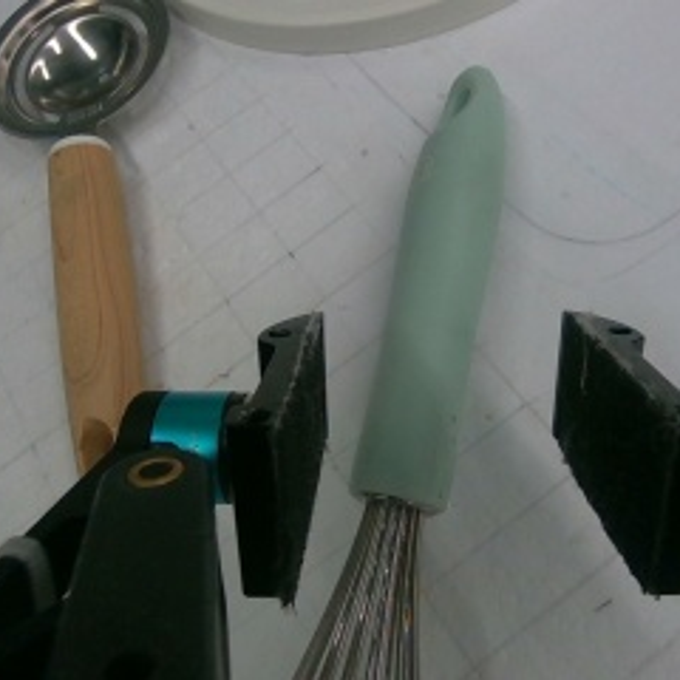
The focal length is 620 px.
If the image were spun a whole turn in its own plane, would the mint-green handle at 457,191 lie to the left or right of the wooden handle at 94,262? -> Right.
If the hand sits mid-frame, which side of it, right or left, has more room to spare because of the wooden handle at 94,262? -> Right.
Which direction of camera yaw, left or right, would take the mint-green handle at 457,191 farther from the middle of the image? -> Left.
